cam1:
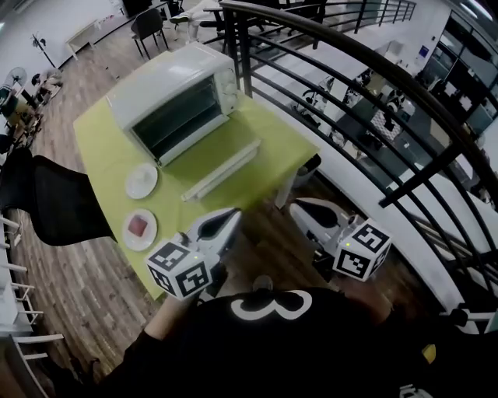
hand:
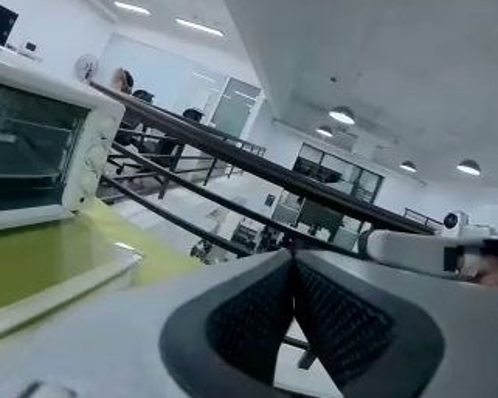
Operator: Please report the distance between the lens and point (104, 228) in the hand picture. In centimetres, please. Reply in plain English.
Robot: Point (104, 228) in the hand picture sits about 53.0 centimeters away.
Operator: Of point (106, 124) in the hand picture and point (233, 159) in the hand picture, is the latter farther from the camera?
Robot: Yes.
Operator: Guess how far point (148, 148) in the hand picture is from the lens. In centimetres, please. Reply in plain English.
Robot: 264.1 centimeters from the camera.
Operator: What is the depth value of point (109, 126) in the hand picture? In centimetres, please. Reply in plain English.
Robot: 45.0 centimeters.
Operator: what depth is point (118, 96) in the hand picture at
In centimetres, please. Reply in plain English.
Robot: I'd say 104.1 centimeters.
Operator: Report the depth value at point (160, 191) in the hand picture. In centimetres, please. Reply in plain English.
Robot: Roughly 251.5 centimeters from the viewpoint.
